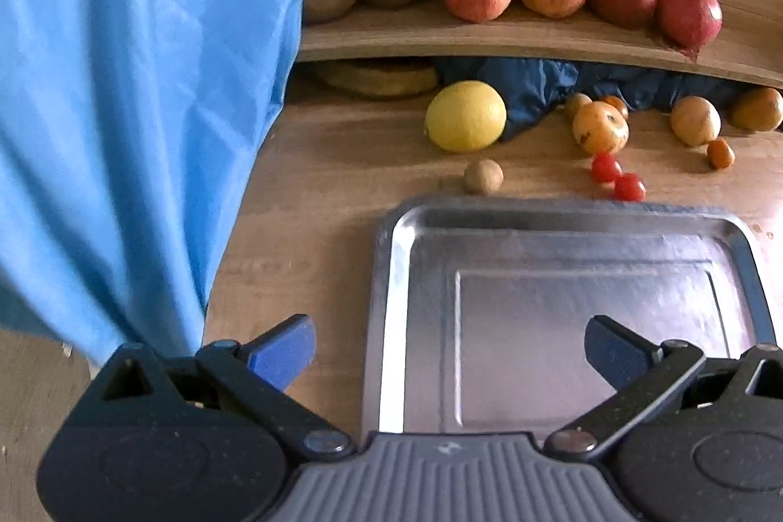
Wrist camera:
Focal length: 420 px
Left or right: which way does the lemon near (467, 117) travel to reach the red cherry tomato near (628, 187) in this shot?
right
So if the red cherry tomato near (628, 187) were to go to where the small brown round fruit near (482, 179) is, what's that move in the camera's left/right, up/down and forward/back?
left: 4.5 inches, then up: 0.2 inches, then forward: 0.0 inches
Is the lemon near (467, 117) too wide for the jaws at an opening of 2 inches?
yes
